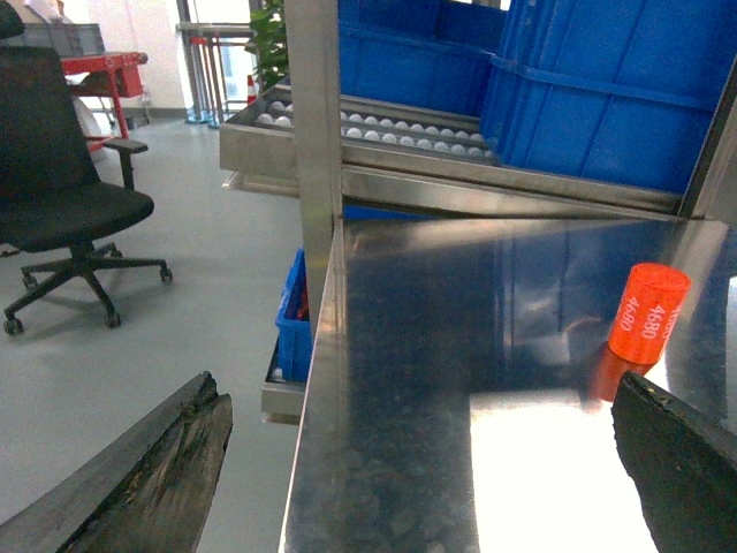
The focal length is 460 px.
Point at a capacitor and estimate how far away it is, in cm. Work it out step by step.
Location: (647, 315)
Opposite edges: (626, 361), (665, 265)
Span in the image = √((665 − 626)² + (361 − 265)²) = 104 px
True span ≈ 9.4 cm
Depth = focal length × true span ÷ span in the image = 460 × 9.4 ÷ 104 = 41.6 cm
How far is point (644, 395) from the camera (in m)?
0.090
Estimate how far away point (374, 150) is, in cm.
74.0
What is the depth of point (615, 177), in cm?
80.3
